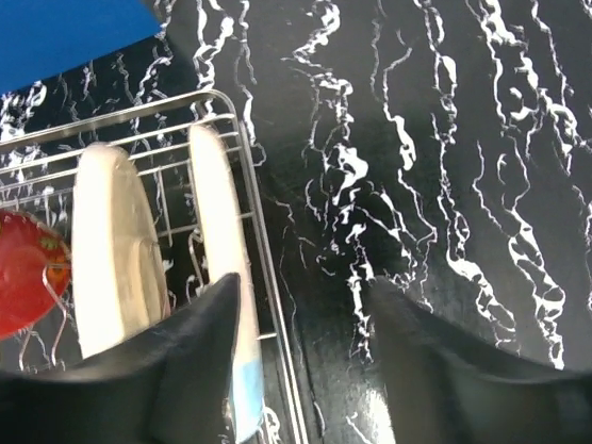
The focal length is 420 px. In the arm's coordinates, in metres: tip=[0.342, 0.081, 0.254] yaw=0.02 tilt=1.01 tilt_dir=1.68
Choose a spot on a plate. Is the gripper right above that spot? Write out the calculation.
Plate: pixel (118, 274)
Spot straight below the gripper: (343, 284)
Error right in the picture ≈ -0.101 m
Error up in the picture ≈ 0.006 m
Picture right, in the arm's axes = (cos(yaw), sin(yaw)) = (cos(0.02), sin(0.02)) = (1.000, 0.020)
Picture up, in the arm's axes = (-sin(yaw), cos(yaw)) = (-0.020, 1.000)
Move = error right × picture right + error up × picture up = -0.101 × (1.000, 0.020) + 0.006 × (-0.020, 1.000) = (-0.101, 0.004) m
Goal = tip + move = (0.342, 0.081) + (-0.101, 0.004) = (0.241, 0.085) m
Length of the move = √((-0.101)² + 0.004²) = 0.101 m
Lined up (within 0.02 m)? 0.101 ≥ 0.02, so no
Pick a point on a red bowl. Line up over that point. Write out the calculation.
Red bowl: pixel (10, 247)
Spot straight below the gripper: (343, 284)
Error right in the picture ≈ -0.250 m
Error up in the picture ≈ 0.031 m
Picture right, in the arm's axes = (cos(yaw), sin(yaw)) = (cos(0.02), sin(0.02)) = (1.000, 0.020)
Picture up, in the arm's axes = (-sin(yaw), cos(yaw)) = (-0.020, 1.000)
Move = error right × picture right + error up × picture up = -0.250 × (1.000, 0.020) + 0.031 × (-0.020, 1.000) = (-0.251, 0.026) m
Goal = tip + move = (0.342, 0.081) + (-0.251, 0.026) = (0.091, 0.107) m
Length of the move = √((-0.251)² + 0.026²) = 0.252 m
Lined up already (within 0.02 m)? 0.252 ≥ 0.02, so no
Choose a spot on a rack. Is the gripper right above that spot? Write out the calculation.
Rack: pixel (23, 173)
Spot straight below the gripper: (343, 284)
Error right in the picture ≈ -0.333 m
Error up in the picture ≈ 0.121 m
Picture right, in the arm's axes = (cos(yaw), sin(yaw)) = (cos(0.02), sin(0.02)) = (1.000, 0.020)
Picture up, in the arm's axes = (-sin(yaw), cos(yaw)) = (-0.020, 1.000)
Move = error right × picture right + error up × picture up = -0.333 × (1.000, 0.020) + 0.121 × (-0.020, 1.000) = (-0.335, 0.114) m
Goal = tip + move = (0.342, 0.081) + (-0.335, 0.114) = (0.007, 0.195) m
Length of the move = √((-0.335)² + 0.114²) = 0.354 m
Lined up (within 0.02 m)? 0.354 ≥ 0.02, so no
